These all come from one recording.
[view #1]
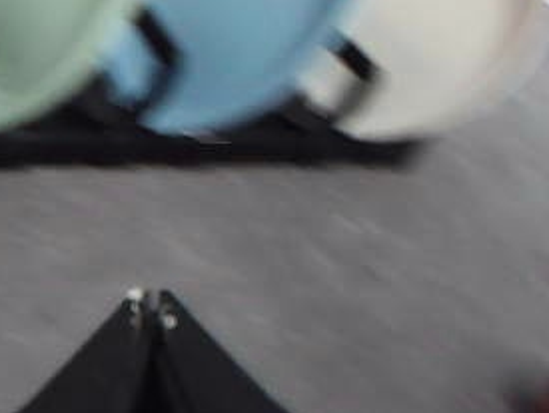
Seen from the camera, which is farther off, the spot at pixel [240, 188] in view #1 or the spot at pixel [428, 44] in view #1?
The spot at pixel [428, 44] in view #1
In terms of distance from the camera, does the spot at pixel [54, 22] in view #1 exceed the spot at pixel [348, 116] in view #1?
No
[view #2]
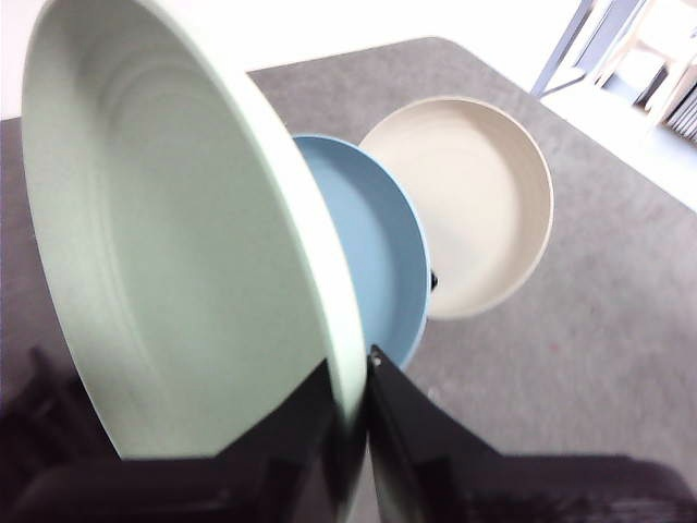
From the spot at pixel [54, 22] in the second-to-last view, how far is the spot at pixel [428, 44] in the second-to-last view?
288 millimeters
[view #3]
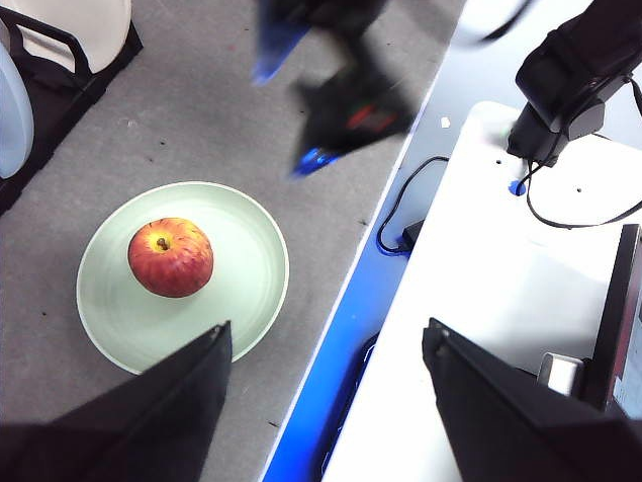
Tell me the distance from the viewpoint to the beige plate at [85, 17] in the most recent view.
524 millimeters
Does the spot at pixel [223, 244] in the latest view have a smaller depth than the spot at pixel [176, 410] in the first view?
No
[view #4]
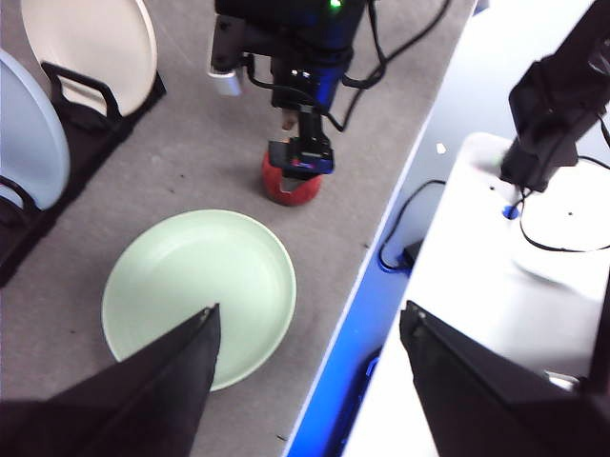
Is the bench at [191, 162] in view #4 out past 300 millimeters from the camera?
Yes
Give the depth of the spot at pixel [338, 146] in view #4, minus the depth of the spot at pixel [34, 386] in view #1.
183 millimeters
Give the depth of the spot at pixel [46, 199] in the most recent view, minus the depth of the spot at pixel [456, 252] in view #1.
-104 millimeters
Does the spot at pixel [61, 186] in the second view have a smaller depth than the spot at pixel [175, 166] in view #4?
Yes
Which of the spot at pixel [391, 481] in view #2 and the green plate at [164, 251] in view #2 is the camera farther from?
The green plate at [164, 251] in view #2
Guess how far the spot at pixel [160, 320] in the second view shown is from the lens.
205 millimeters
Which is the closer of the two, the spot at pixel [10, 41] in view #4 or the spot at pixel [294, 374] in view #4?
The spot at pixel [294, 374] in view #4
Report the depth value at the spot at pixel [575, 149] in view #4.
428 millimeters
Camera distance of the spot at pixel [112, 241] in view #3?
468 millimeters
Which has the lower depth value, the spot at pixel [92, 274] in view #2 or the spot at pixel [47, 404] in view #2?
The spot at pixel [92, 274] in view #2
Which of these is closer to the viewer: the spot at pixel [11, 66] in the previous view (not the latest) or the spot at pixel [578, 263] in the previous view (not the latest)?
The spot at pixel [11, 66] in the previous view (not the latest)
